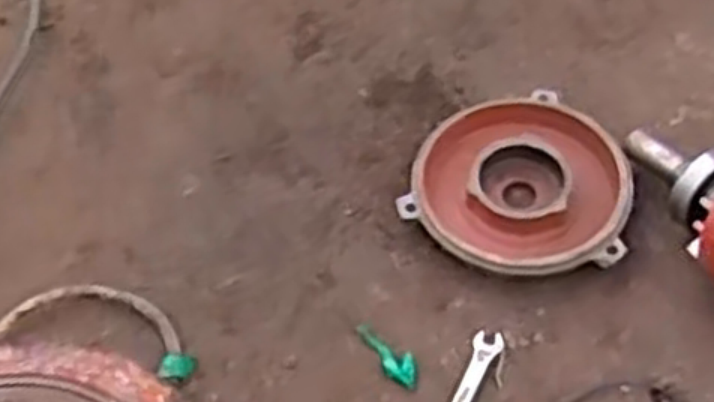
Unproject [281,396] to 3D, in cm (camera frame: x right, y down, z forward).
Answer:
(-6.0, 15.5, 82.4)

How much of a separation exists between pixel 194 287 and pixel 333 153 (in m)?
0.182

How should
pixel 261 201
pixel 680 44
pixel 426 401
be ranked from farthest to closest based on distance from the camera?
pixel 680 44, pixel 261 201, pixel 426 401

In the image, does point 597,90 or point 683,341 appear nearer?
point 683,341

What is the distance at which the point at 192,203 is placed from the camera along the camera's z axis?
0.927 m

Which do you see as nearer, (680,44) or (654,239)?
(654,239)

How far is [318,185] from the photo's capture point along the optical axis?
941 mm

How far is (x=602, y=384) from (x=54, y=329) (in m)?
0.445

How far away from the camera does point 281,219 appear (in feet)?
3.023

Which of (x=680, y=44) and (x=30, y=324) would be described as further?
(x=680, y=44)

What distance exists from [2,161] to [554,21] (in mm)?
556

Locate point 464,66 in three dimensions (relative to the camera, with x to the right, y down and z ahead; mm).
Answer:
(102, -128, 1007)

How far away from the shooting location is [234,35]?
1.033 meters

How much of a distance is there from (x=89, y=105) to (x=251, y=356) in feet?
1.010

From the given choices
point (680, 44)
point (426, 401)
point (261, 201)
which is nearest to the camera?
point (426, 401)

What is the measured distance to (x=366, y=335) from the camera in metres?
0.842

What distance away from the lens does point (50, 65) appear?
1.014 m

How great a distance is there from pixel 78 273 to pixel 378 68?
1.136 feet

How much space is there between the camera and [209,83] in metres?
1.003

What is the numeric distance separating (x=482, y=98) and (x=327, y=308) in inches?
10.23

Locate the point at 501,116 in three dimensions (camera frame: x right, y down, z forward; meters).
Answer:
(0.129, -0.076, 0.941)

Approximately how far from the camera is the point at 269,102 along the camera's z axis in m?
0.990

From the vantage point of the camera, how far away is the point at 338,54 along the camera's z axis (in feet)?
3.363
